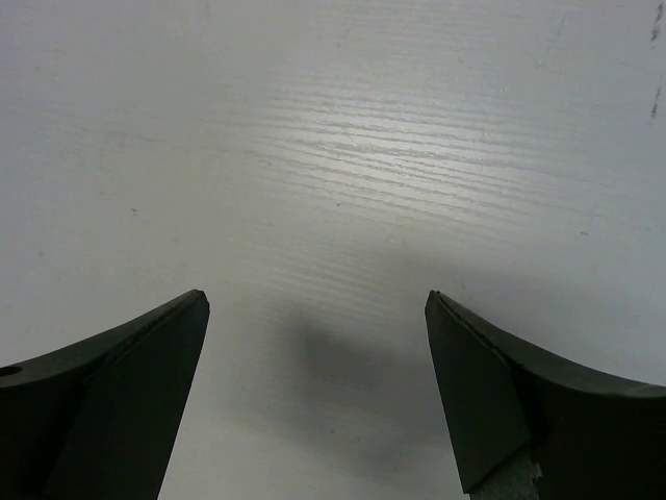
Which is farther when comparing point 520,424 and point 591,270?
point 591,270

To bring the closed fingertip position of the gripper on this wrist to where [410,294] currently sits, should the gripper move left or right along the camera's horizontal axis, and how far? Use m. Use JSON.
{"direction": "right", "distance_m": 0.044}

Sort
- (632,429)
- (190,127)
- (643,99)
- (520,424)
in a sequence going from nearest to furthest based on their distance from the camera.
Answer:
(632,429), (520,424), (643,99), (190,127)

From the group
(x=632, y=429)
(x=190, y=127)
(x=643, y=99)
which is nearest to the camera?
(x=632, y=429)

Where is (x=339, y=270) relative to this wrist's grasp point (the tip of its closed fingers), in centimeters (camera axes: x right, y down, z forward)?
(1.0, -0.9, 5.9)

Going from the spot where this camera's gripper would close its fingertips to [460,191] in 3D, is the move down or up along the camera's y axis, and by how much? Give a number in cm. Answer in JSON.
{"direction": "up", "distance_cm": 4.7}

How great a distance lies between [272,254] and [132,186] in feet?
0.297

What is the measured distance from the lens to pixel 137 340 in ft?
0.320

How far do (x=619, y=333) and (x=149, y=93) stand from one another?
266 millimetres

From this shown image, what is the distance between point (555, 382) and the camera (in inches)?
2.73

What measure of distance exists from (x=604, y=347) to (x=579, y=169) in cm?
8.2

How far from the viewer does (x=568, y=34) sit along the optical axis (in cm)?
17.8

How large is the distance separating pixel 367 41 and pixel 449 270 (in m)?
0.118

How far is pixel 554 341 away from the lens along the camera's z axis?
0.190 m

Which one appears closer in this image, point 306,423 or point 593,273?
point 593,273

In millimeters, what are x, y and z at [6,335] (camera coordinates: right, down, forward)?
(-206, 50, 254)

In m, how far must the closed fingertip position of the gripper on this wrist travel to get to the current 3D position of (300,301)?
0.065

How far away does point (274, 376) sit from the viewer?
220 mm

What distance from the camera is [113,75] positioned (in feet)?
0.739

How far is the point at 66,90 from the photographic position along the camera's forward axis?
232 mm

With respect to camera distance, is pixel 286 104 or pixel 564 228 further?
pixel 286 104

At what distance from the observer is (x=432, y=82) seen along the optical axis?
192mm

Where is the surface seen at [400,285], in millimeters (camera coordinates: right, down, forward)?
(33, 15, 202)

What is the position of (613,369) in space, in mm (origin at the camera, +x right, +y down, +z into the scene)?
(129, 52, 185)

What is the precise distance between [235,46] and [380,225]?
119 mm

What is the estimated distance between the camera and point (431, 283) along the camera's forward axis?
19.9 centimetres
